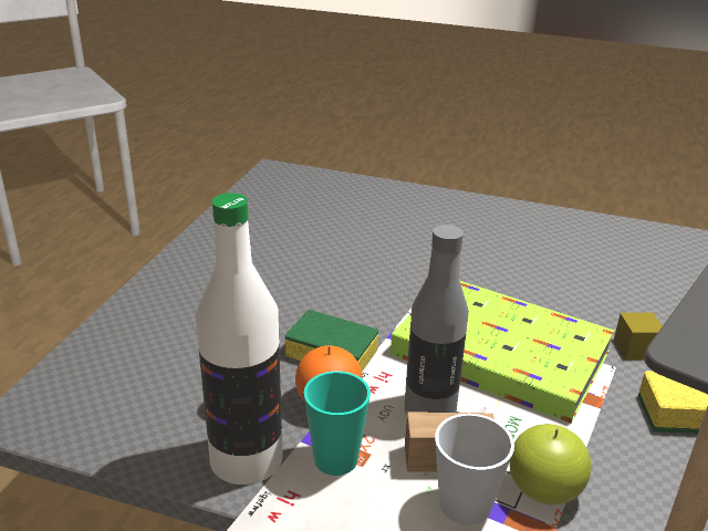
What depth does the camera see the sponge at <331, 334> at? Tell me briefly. It's roughly 37.2 in from the lens.
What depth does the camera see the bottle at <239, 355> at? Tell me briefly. It's roughly 27.4 in from the lens.
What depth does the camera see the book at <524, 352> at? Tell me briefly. It's roughly 36.5 in from the lens.
